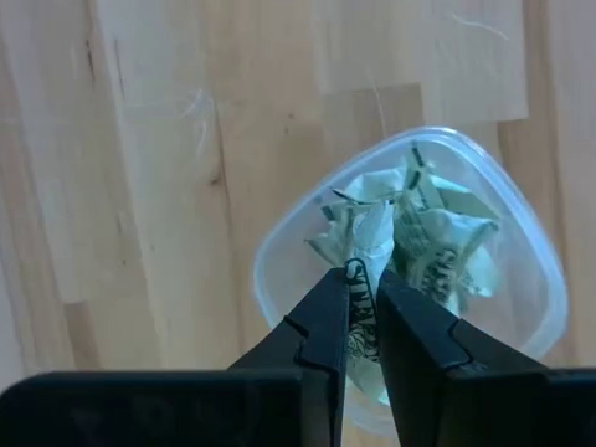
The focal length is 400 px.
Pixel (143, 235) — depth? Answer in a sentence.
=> I'd say 19.0 cm.
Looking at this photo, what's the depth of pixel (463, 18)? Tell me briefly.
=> 15.8 cm.
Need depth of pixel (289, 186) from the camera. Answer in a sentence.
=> It's about 17.8 cm away.
